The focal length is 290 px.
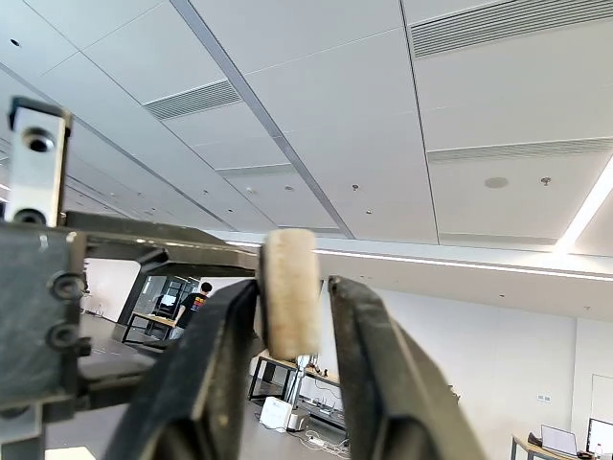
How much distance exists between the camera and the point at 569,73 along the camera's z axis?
135.8cm

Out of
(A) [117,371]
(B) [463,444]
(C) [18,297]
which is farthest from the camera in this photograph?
(A) [117,371]

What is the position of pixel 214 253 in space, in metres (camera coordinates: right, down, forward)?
(-0.030, -0.001, 0.099)

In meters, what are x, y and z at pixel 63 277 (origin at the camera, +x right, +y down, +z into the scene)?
(-0.059, 0.005, 0.072)

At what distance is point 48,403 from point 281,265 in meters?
0.076

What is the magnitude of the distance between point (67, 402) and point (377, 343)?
9.0cm

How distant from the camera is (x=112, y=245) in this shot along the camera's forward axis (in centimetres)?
8.7

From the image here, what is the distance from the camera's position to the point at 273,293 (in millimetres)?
89

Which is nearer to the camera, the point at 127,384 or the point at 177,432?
the point at 177,432

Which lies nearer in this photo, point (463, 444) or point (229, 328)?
point (463, 444)

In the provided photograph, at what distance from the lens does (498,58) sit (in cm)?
137.6

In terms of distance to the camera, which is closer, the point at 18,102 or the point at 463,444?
the point at 463,444

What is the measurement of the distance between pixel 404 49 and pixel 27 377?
1776 mm

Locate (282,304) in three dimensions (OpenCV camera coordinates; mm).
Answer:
(-6, 15, 89)

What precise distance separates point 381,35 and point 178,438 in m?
1.750

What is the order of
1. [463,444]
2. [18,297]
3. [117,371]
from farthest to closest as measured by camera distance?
[117,371], [18,297], [463,444]

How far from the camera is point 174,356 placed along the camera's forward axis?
0.062m

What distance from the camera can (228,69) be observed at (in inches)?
68.55

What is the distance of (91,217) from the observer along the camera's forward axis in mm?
89

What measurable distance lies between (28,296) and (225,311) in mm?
47

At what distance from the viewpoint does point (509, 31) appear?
1263 mm

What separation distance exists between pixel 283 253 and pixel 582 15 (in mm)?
1853

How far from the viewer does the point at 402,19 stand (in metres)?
1.300
